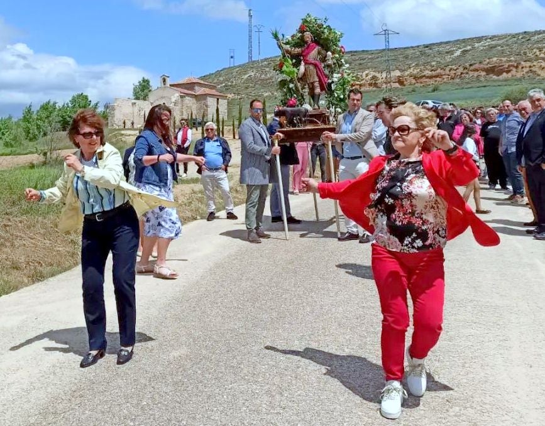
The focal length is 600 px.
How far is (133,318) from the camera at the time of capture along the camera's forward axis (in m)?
4.69

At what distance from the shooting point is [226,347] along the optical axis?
4.82 m

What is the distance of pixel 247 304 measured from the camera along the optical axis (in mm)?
6023

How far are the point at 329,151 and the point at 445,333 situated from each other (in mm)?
4947

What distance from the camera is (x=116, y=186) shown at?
4.56m

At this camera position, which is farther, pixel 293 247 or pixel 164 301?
pixel 293 247

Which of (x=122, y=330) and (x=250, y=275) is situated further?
(x=250, y=275)

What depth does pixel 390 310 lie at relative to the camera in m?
3.69

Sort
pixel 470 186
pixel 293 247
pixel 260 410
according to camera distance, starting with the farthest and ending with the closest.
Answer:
pixel 470 186
pixel 293 247
pixel 260 410

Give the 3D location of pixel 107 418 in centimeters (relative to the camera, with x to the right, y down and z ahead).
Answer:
(-101, 126, 366)

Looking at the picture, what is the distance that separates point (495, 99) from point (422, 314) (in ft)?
136

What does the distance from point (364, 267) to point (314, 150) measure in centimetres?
839

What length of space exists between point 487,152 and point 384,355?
43.4ft

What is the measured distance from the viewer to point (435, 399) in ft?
12.3

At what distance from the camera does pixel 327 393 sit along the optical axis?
153 inches

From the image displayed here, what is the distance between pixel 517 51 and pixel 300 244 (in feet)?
209

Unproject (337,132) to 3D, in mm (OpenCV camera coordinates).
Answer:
(1002, -1238, 9117)

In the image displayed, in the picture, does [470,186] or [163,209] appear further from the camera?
[470,186]

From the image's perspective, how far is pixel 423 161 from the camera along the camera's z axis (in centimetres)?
371

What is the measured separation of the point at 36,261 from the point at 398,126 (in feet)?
21.1

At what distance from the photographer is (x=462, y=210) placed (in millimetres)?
3691

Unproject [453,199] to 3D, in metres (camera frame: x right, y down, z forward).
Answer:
(1.12, -0.08, 3.68)

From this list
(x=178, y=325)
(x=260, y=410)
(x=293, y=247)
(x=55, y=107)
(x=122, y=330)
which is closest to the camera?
(x=260, y=410)
